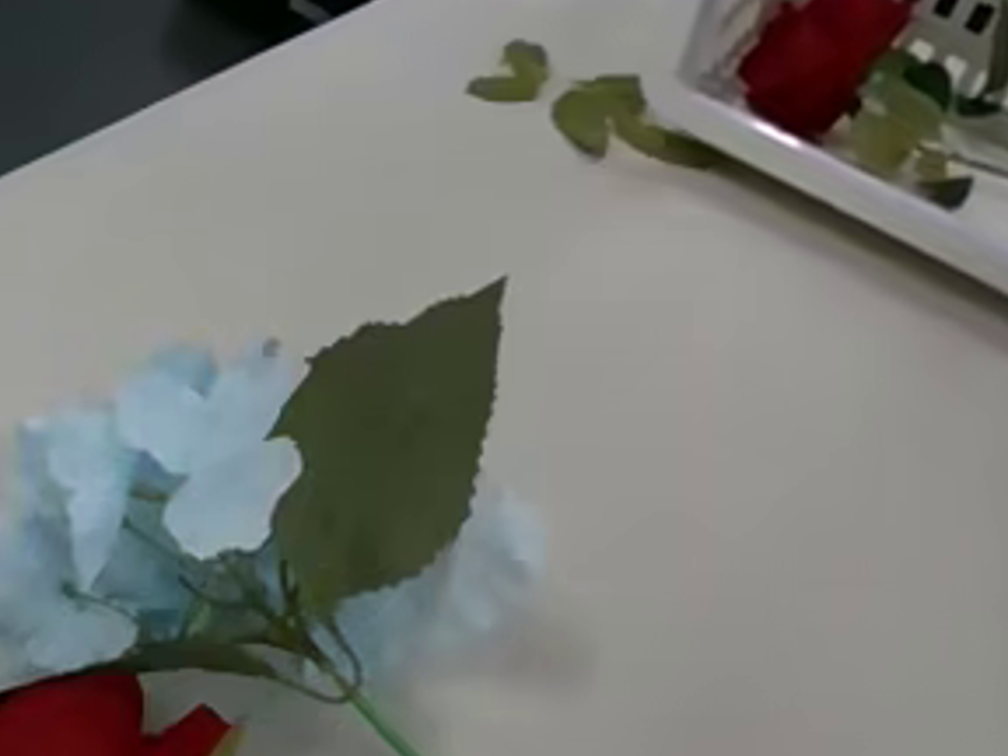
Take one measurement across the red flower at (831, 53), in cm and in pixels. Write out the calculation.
Physical size ≈ 6.6 cm
Opposite edges: (775, 16), (866, 76)
Size in the image = √((866 − 775)² + (76 − 16)²) = 109 px
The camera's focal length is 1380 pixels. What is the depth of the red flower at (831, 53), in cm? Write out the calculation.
Depth = focal length × physical size / size in the image = 1380 × 6.6 / 109 = 83.6 cm
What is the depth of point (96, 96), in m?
2.058
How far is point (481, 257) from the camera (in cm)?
66.0
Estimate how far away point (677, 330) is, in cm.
66.4
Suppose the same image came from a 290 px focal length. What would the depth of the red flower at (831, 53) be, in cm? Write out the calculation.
Depth = focal length × physical size / size in the image = 290 × 6.6 / 109 = 17.6 cm
